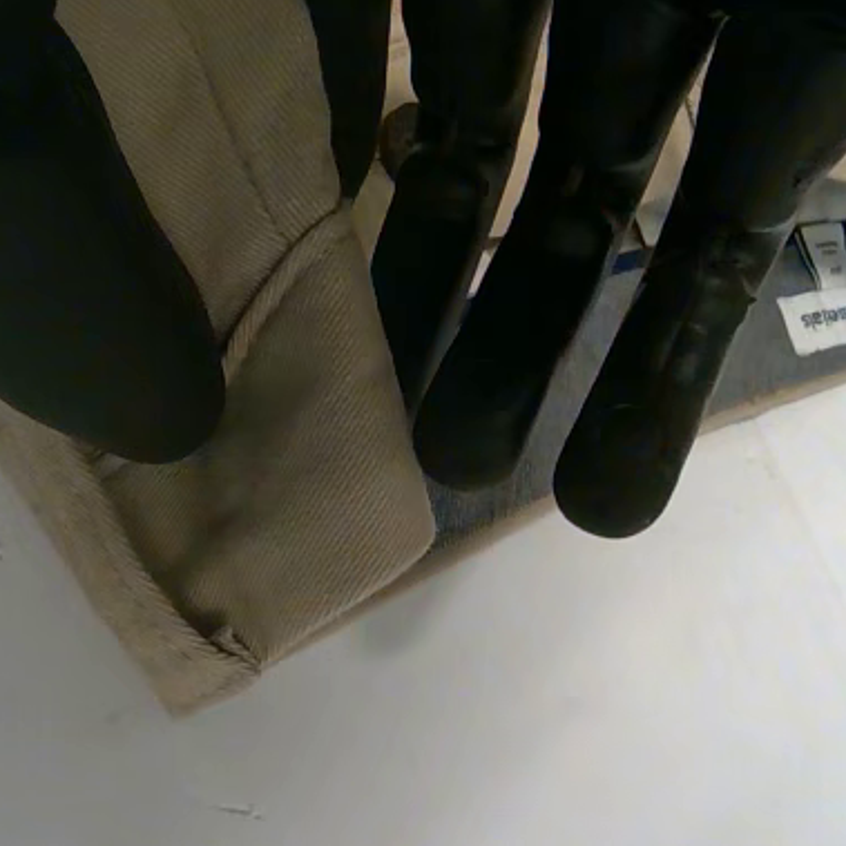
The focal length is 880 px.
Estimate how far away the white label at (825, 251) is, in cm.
25.7
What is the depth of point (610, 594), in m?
0.190
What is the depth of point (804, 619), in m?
0.216
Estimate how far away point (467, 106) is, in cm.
12.7
